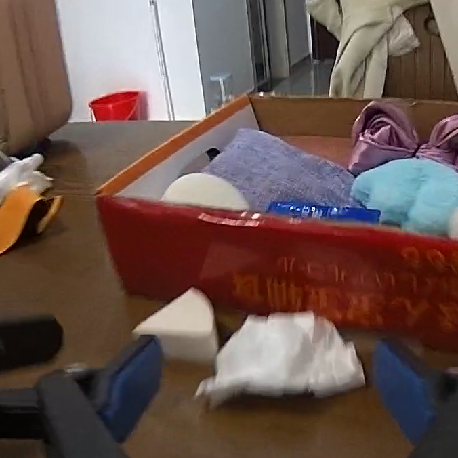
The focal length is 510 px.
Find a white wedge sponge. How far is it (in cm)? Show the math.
Location: (183, 324)
Edge pixels: (164, 306), (207, 367)
Apparent size = √((207 − 164)² + (367 − 306)²) = 75 px
True size ≈ 3.9 cm
Distance = focal length × true size ÷ apparent size = 510 × 3.9 ÷ 75 = 26.5 cm
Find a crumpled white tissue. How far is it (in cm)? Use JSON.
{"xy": [288, 355], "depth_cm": 22.5}
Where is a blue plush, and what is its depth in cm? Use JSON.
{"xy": [410, 196], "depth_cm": 33.0}
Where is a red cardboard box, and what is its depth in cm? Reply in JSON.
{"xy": [404, 280], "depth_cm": 22.9}
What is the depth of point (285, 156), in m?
0.36
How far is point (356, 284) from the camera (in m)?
0.24
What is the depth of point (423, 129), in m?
0.41
